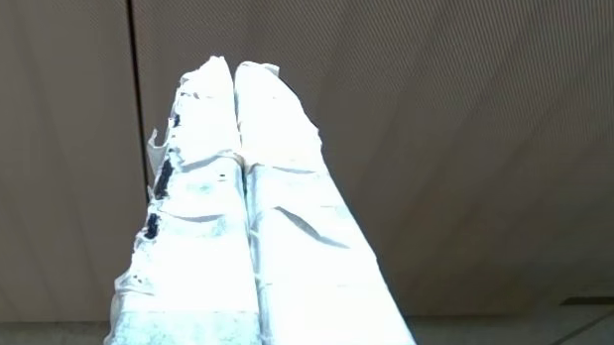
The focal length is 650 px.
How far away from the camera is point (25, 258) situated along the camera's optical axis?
502 millimetres

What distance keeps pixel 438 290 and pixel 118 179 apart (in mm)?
372

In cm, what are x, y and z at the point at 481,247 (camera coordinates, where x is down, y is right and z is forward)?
(6.0, 13.9, 57.7)

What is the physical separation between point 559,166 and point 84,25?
0.324 metres

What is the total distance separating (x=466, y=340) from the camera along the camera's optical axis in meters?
0.785

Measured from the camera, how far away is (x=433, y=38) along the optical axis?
0.325 metres

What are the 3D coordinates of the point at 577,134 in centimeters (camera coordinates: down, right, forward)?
(-2.4, 15.9, 42.6)

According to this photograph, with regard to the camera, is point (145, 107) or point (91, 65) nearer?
point (91, 65)

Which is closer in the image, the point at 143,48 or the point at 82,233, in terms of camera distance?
the point at 143,48

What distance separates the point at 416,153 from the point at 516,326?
1.484 feet

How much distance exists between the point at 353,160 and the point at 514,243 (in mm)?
215

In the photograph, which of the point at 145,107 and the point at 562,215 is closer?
the point at 145,107

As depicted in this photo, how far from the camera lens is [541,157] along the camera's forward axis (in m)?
0.447

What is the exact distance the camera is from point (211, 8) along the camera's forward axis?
11.18 inches

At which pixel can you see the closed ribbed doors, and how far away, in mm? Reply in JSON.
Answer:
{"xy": [434, 8], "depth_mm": 307}

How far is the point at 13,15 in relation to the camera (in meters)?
0.269

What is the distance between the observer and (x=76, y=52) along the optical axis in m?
0.296

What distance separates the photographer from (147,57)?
1.007ft
